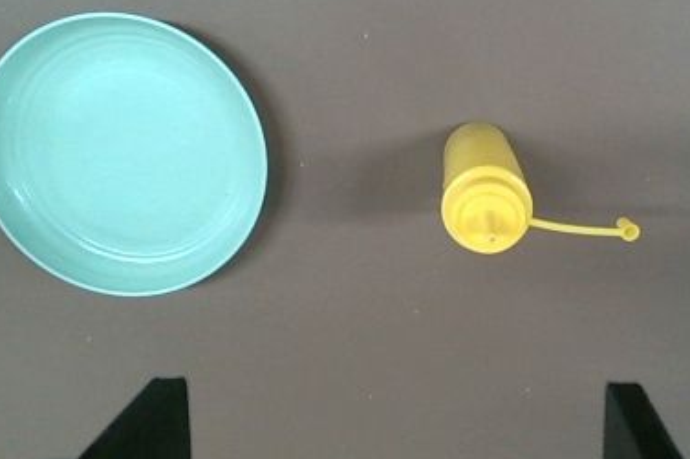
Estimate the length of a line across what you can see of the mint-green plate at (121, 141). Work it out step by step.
Actual size ≈ 19.5 cm
Opposite edges: (119, 15), (119, 295)
Apparent size = 295 − 15 = 280 px
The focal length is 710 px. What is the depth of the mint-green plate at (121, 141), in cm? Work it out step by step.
Distance from the camera = focal length × actual size / apparent size = 710 × 19.5 / 280 = 49.4 cm
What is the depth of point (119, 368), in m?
0.538
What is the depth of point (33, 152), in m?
0.492
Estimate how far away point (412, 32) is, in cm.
48.5
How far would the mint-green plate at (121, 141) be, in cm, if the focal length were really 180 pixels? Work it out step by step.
Distance from the camera = focal length × actual size / apparent size = 180 × 19.5 / 280 = 12.5 cm
